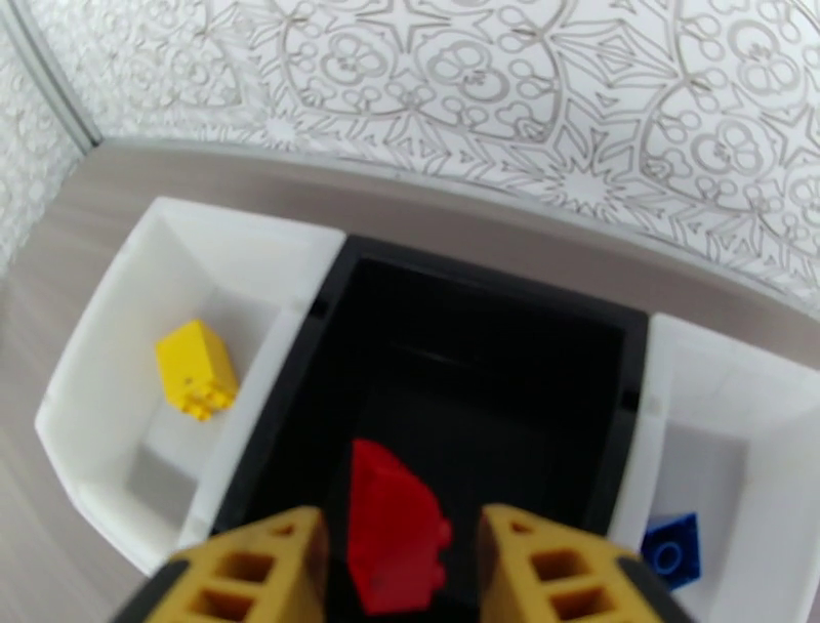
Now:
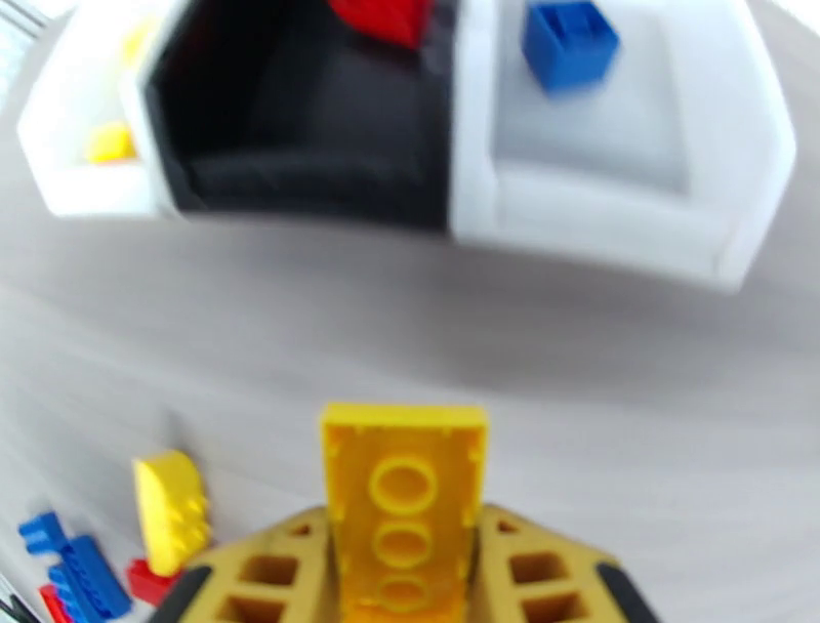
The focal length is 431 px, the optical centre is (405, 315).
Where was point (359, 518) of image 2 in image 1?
moved
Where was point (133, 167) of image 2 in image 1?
hidden
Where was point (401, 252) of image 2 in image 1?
out of view
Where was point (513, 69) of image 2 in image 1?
hidden
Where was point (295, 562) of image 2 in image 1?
on the gripper
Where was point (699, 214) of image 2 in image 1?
out of view
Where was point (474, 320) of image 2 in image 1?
out of view
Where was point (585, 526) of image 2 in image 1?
out of view
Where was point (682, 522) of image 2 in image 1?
out of view
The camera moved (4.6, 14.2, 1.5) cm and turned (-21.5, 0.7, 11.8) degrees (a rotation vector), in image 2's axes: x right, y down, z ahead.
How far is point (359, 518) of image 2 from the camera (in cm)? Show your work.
Match in image 1: it moved, so can't triangulate
Depth ~ 8.1 cm
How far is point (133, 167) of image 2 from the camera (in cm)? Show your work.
Match in image 1: hidden, so can't triangulate
Depth ~ 15.7 cm
